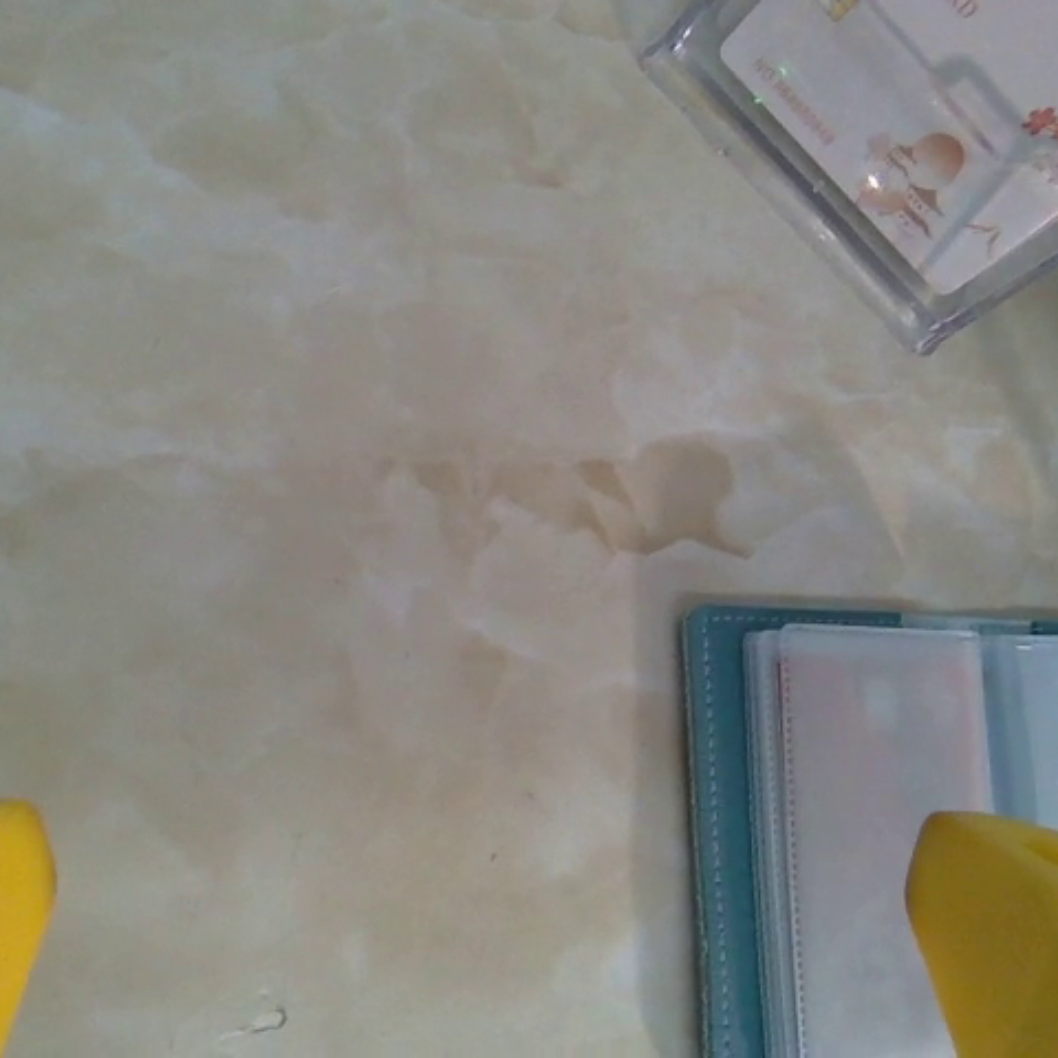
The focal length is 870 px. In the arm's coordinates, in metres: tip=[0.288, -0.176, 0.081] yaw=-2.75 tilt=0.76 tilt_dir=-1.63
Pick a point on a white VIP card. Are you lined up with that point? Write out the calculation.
White VIP card: at (964, 120)
Spot straight below the gripper: (331, 802)
Gap right in the image ≈ 0.133 m
Gap up in the image ≈ 0.153 m
Image right, in the arm's axes = (cos(yaw), sin(yaw)) = (cos(-2.75), sin(-2.75)) = (-0.924, -0.382)
Image up, in the arm's axes = (-sin(yaw), cos(yaw)) = (0.382, -0.924)
Move = gap right × image right + gap up × image up = 0.133 × (-0.924, -0.382) + 0.153 × (0.382, -0.924) = (-0.064, -0.192) m
Target = tip + move = (0.288, -0.176) + (-0.064, -0.192) = (0.224, -0.368) m
Distance to move = √((-0.064)² + (-0.192)²) = 0.202 m
Lined up (within 0.02 m)? 0.202 ≥ 0.02, so no
